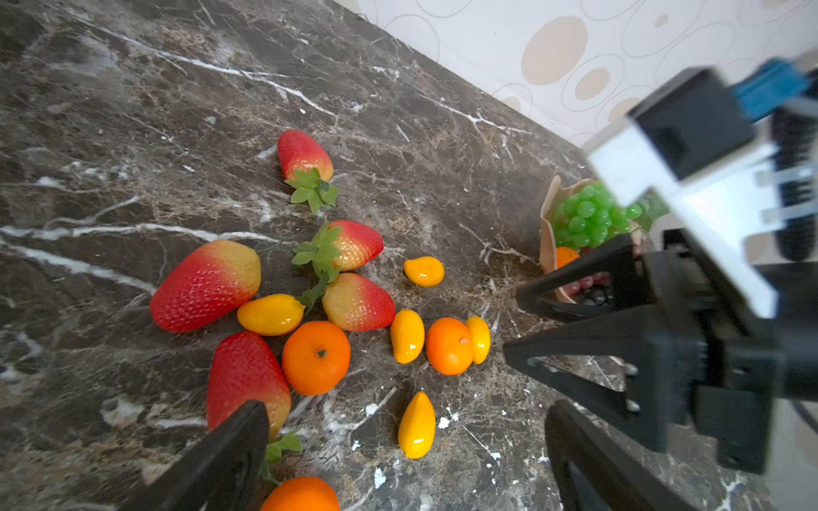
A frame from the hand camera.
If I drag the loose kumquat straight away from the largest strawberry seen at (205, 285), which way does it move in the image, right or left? right
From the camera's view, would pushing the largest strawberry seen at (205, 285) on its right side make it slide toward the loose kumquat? no
